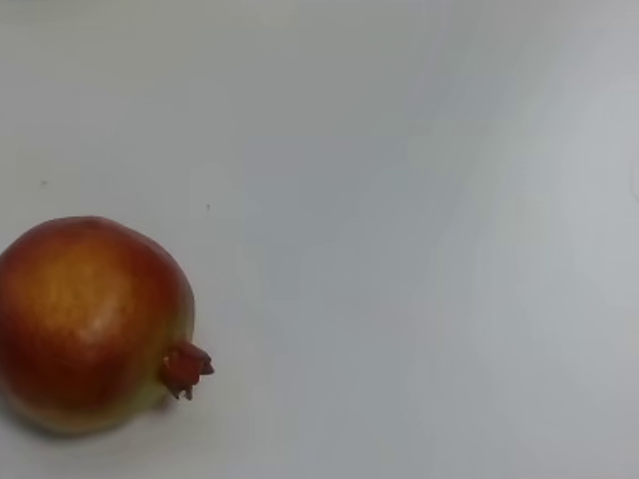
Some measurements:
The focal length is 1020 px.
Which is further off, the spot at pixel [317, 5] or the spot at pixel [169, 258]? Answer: I'd go with the spot at pixel [317, 5].
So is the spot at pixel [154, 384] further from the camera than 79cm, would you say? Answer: no
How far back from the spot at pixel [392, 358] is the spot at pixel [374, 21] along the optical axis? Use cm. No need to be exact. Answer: By about 13cm.
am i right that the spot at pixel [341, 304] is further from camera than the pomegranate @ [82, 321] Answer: yes
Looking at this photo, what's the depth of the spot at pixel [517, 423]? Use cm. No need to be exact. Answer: It's about 37cm away.
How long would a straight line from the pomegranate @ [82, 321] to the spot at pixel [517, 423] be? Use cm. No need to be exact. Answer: 16cm
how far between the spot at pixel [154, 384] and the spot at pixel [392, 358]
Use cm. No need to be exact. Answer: Roughly 9cm.
